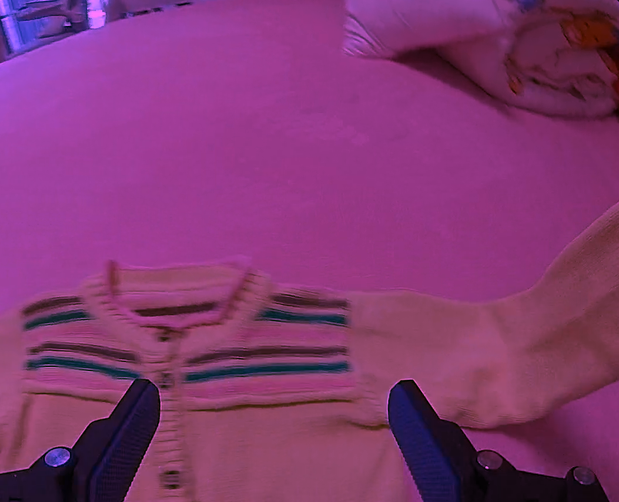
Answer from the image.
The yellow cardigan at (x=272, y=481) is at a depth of 19.0 centimeters.
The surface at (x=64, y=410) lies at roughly 19.3 centimeters from the camera.
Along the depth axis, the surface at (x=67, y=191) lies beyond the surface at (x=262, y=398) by 15.1 centimeters.
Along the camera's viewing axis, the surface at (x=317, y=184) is 39.4 centimeters out.
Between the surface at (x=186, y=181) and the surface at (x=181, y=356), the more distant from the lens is the surface at (x=186, y=181).
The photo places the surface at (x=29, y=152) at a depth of 43.1 centimeters.
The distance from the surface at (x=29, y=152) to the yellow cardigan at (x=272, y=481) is 57.0 centimeters.
